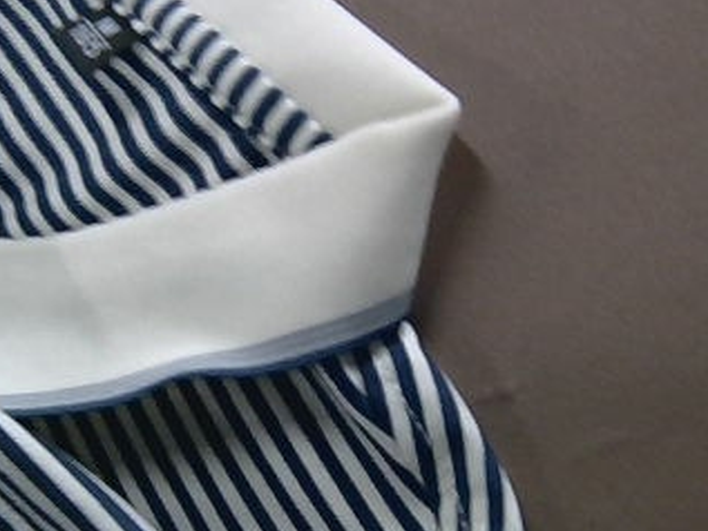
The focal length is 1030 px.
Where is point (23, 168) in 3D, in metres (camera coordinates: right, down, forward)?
(-0.074, -0.022, 0.230)

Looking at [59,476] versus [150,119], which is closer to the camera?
[59,476]

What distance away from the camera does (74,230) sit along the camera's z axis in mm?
221

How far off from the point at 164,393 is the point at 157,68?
69 millimetres

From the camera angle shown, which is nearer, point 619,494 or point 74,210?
point 619,494

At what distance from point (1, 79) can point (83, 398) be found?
82 mm

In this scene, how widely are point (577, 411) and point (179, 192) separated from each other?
90mm

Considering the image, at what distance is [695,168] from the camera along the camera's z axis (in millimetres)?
185

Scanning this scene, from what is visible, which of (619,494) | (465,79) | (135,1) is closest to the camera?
(619,494)

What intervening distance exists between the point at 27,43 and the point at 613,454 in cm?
15.5

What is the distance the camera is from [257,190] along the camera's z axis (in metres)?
0.199

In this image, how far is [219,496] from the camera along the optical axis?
19.7 centimetres

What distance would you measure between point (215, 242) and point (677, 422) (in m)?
0.091

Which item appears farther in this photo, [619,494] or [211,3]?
[211,3]

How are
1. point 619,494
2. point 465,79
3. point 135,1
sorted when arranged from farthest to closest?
1. point 135,1
2. point 465,79
3. point 619,494

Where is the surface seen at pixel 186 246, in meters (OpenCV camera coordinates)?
(-0.033, -0.004, 0.203)

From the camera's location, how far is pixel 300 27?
20.9 centimetres

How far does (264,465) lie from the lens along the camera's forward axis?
195 millimetres

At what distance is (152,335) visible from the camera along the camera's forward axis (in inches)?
7.92

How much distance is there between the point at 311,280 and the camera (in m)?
0.192

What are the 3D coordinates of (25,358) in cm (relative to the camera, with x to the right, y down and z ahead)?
(-6.8, 1.9, 21.1)

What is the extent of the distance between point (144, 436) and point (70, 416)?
0.017 meters

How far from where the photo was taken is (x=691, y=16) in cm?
19.2
